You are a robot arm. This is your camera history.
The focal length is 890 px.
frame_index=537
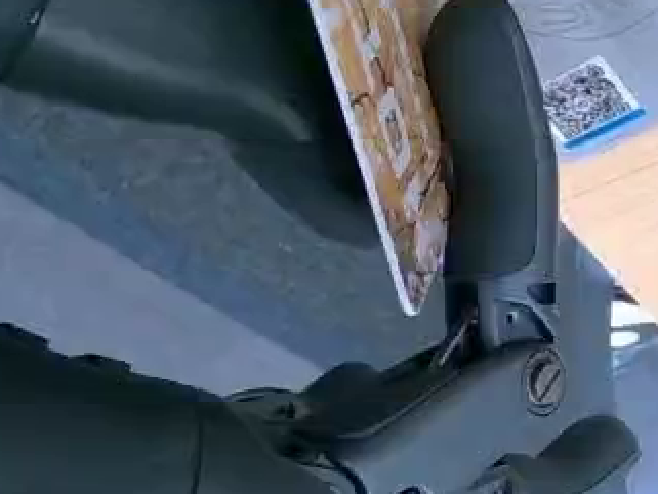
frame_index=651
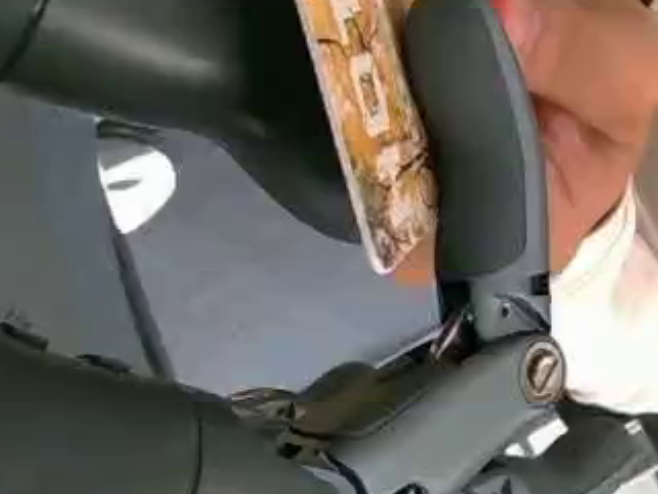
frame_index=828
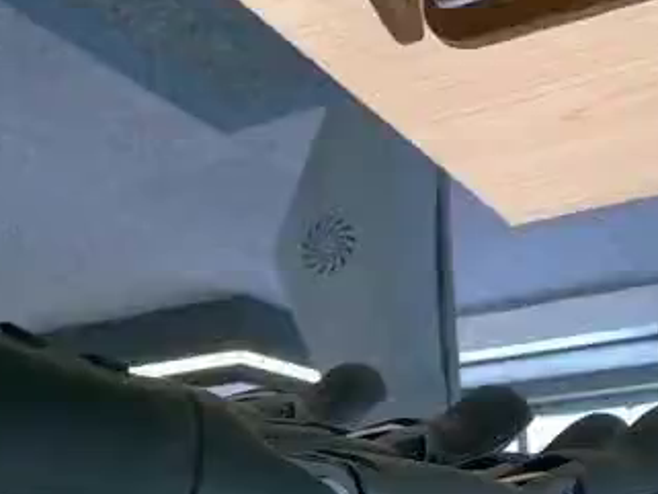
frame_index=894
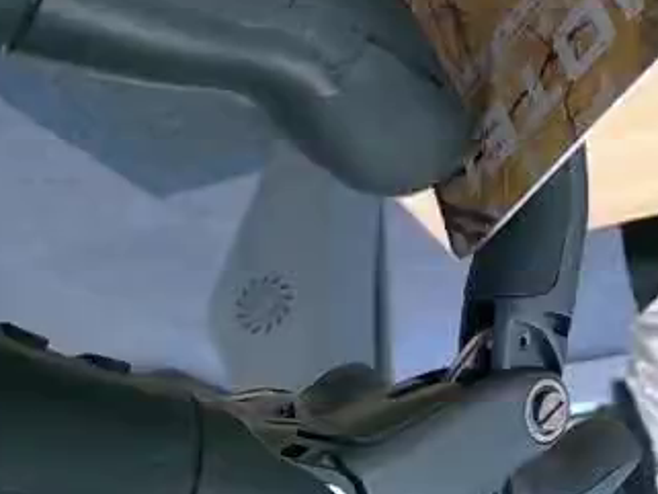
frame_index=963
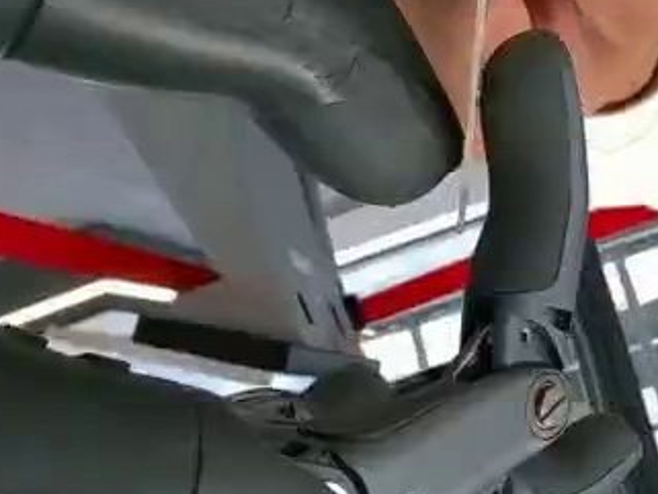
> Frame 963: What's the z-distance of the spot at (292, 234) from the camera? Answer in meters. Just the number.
1.26
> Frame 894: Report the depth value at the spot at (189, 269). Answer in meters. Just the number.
2.48
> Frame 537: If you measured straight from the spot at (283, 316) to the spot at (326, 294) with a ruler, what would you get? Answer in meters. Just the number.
0.12
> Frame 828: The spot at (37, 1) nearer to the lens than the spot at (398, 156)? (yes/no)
no
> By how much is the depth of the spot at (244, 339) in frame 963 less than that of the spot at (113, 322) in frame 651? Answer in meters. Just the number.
0.24
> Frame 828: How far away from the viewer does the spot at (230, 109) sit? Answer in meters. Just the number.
2.02
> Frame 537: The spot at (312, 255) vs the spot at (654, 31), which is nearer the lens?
spot at (654, 31)
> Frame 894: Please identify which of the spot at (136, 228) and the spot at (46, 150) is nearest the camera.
spot at (46, 150)
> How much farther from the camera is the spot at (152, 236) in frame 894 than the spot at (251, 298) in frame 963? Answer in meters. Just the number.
1.11
